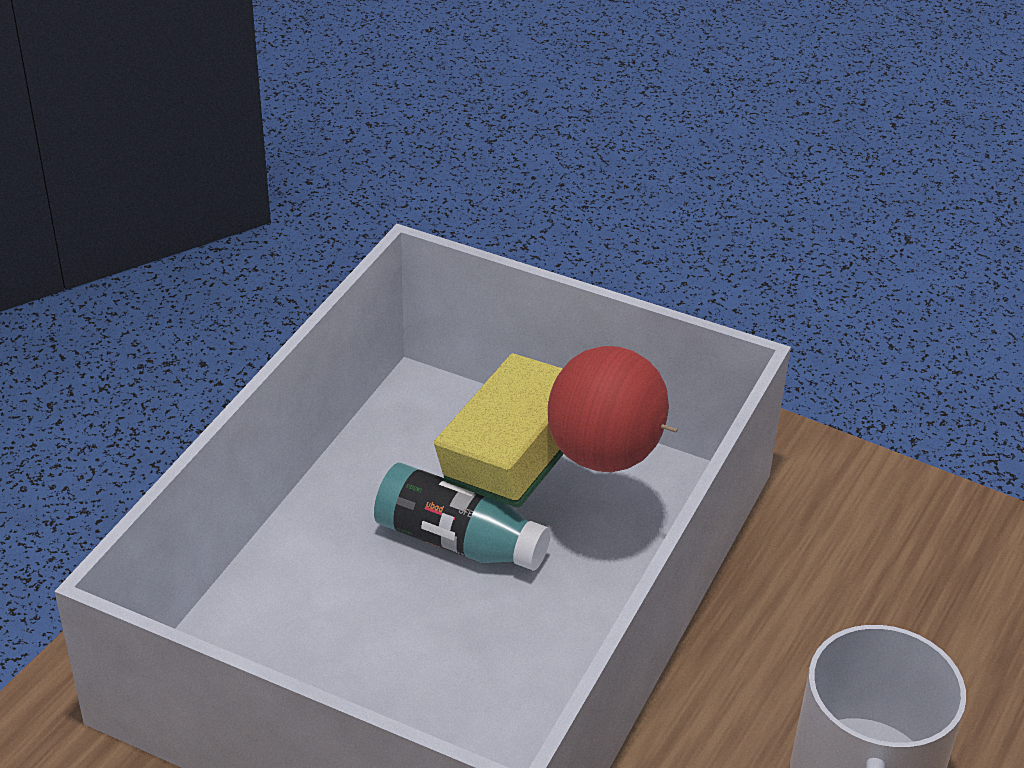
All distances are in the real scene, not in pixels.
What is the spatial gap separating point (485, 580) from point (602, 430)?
0.15 metres

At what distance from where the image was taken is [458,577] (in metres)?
1.17

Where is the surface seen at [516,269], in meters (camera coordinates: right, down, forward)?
(0.003, -0.080, 1.230)

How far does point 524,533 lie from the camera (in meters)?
1.15

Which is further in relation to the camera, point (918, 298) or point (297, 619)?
point (918, 298)

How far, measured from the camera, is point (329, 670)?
1.10 metres

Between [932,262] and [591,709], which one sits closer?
[591,709]

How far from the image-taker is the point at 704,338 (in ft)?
3.91

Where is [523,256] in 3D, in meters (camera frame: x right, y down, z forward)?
(0.018, -0.197, 2.714)

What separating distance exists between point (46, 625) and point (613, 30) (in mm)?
1642

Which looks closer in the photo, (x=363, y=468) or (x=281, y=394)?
(x=281, y=394)

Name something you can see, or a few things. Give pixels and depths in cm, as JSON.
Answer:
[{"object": "bottle", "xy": [458, 519], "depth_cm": 115.3}]

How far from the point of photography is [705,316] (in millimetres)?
2612

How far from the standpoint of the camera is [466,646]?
1.12 metres

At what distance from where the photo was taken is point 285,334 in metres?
2.56

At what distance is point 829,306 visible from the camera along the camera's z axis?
2.64 metres

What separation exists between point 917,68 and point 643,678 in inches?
91.36

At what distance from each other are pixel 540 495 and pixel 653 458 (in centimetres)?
9.0
